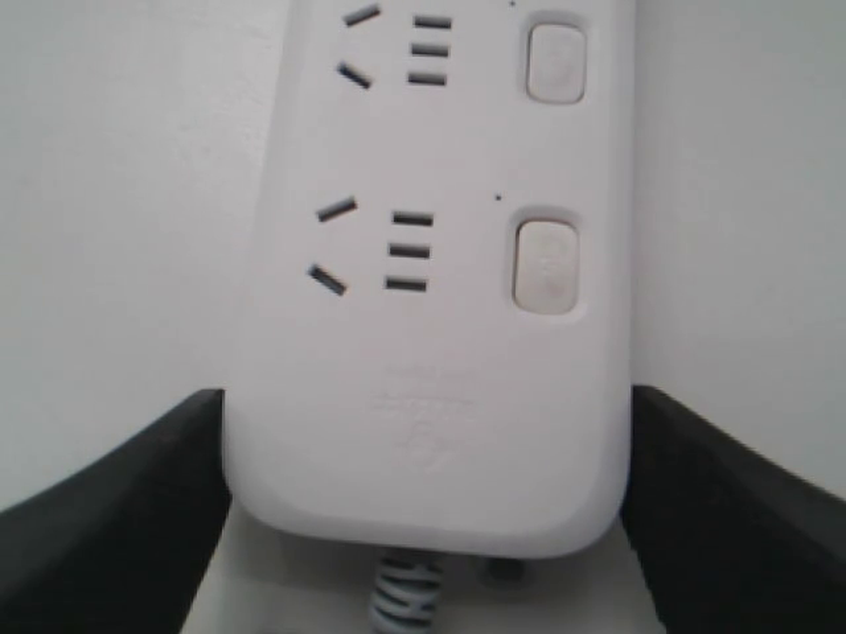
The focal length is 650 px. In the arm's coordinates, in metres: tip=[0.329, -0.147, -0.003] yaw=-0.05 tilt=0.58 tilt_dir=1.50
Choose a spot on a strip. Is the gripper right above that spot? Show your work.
Strip: at (436, 332)
Spot straight below the gripper: (429, 461)
Gap right in the image ~ 0.000 m
Gap up in the image ~ 0.022 m
Image right, in the arm's axes = (cos(yaw), sin(yaw)) = (cos(-0.05), sin(-0.05)) = (0.999, -0.050)
Image up, in the arm's axes = (-sin(yaw), cos(yaw)) = (0.050, 0.999)
Move = gap right * image right + gap up * image up = 0.000 * (0.999, -0.050) + 0.022 * (0.050, 0.999) = (0.001, 0.022) m
Goal = tip + move = (0.329, -0.147) + (0.001, 0.022) = (0.330, -0.125) m
Length of the move = sqrt(0.001**2 + 0.022**2) = 0.022 m
Lined up (within 0.02 m)? 0.022 >= 0.02, so no
